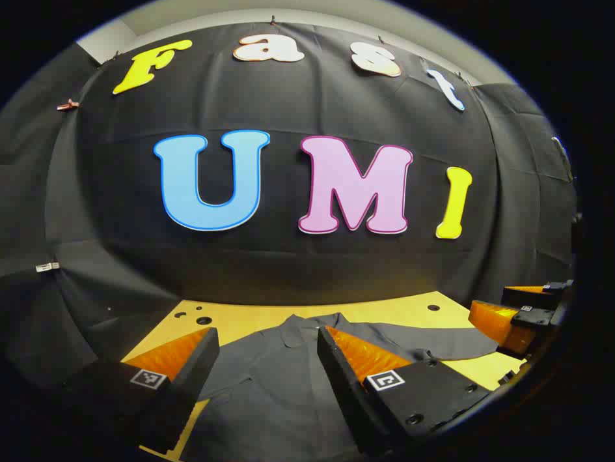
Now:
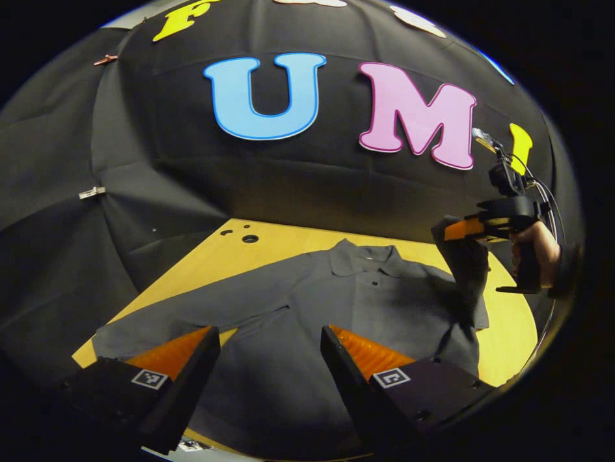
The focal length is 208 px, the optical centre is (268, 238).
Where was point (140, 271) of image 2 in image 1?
[101, 346]
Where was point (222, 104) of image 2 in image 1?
[170, 190]
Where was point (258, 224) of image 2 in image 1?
[209, 305]
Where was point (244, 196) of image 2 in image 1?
[193, 280]
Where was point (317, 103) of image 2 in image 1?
[259, 190]
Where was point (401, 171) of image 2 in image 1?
[338, 247]
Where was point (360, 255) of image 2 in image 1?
[309, 326]
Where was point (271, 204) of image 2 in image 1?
[220, 287]
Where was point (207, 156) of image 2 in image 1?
[156, 240]
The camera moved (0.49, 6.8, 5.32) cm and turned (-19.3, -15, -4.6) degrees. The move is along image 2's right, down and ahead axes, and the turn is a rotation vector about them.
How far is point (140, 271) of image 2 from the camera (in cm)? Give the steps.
Match in image 1: (101, 346)
Lens distortion: too large to triangulate
Estimated depth ~ 72.6 cm
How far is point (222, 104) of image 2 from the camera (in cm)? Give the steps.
Match in image 1: (170, 190)
Lens distortion: too large to triangulate
Estimated depth ~ 46.4 cm
